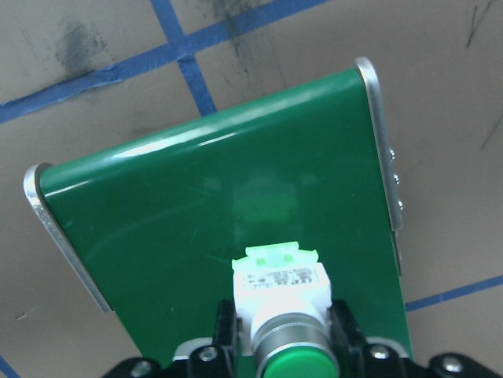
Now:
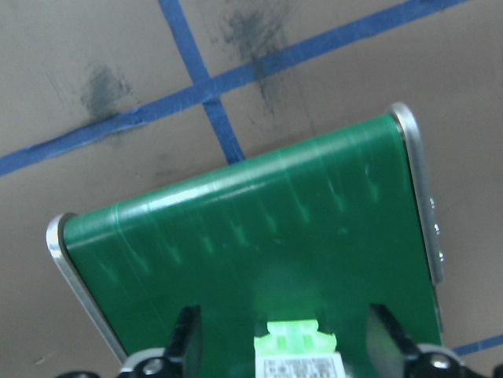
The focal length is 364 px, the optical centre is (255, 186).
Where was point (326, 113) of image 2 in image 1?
[298, 72]
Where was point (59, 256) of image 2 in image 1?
[37, 203]
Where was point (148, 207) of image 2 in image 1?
[123, 156]
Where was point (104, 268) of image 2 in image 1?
[81, 215]
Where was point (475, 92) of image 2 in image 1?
[440, 54]
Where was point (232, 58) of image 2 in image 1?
[206, 16]
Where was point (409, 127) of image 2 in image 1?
[370, 78]
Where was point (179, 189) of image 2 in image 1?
[153, 138]
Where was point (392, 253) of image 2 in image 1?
[355, 200]
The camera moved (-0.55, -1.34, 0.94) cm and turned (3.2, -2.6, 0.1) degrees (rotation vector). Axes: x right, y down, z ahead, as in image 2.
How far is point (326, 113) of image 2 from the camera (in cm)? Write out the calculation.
Same point in image 1: (298, 72)
Lens distortion: small
Without the rotation = (298, 72) rotated by (-3.2, 2.6, -0.1) degrees = (314, 93)
Parallax in y = 93 - 113 = -20 px
Pixels from centre = 93 - 186 = -93 px
Depth = (focal length · move down - pixels from centre · move ahead) / parallax = (364 · (-1.34) - (-93) · 0.94) / (-20) = (-487.76 - (-87.42)) / (-20) = -400.34 / (-20) = 20.0 cm
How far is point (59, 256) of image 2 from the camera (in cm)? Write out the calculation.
Same point in image 1: (37, 203)
Lens distortion: small
Without the rotation = (37, 203) rotated by (-3.2, 2.6, -0.1) degrees = (58, 223)
Parallax in y = 223 - 256 = -33 px
Pixels from centre = 223 - 186 = 37 px
Depth = (focal length · move down - pixels from centre · move ahead) / parallax = (364 · (-1.34) - 37 · 0.94) / (-33) = (-487.76 - 34.78) / (-33) = -522.54 / (-33) = 15.8 cm
